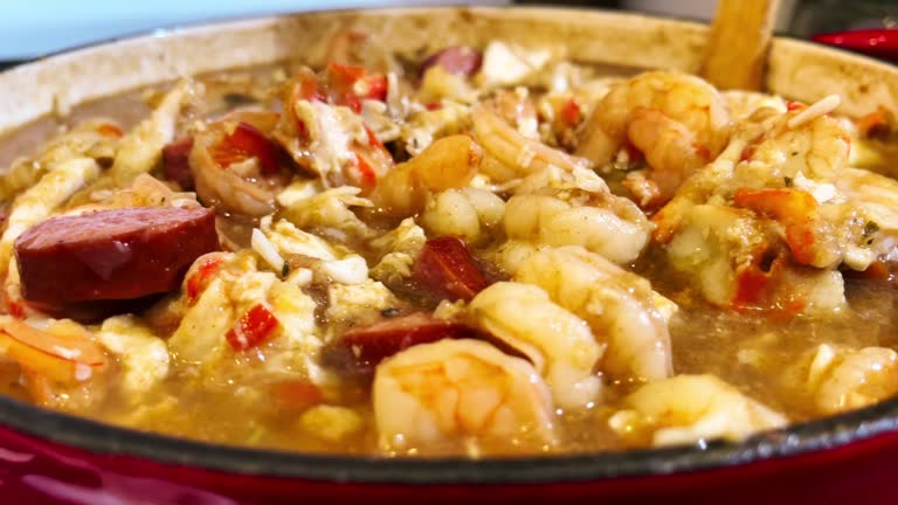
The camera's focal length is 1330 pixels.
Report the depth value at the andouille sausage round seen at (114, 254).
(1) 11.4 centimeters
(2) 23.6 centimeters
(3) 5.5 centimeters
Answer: 2
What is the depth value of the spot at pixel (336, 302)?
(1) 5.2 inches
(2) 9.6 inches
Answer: 2
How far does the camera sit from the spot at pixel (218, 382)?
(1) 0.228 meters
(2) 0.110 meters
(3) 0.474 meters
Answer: 1
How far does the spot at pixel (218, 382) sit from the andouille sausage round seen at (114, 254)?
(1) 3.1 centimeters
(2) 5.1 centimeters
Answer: 1
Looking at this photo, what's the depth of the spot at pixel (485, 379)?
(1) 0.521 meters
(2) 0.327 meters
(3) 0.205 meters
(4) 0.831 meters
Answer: 3
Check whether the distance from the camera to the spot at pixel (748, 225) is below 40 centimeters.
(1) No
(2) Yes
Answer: 2
